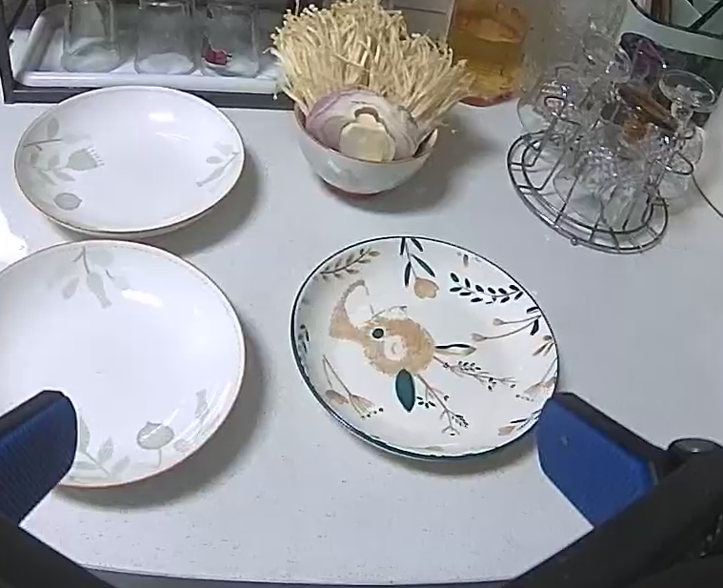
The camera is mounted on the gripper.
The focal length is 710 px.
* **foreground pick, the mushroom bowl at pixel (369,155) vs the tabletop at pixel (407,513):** The tabletop
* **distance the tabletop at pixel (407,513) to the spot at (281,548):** 8.0 centimeters
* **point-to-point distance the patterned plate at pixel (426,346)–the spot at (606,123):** 25.1 centimeters
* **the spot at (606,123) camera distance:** 56.9 centimeters
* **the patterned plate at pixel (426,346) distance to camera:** 50.0 centimeters
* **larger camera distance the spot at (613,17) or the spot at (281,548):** The spot at (613,17)
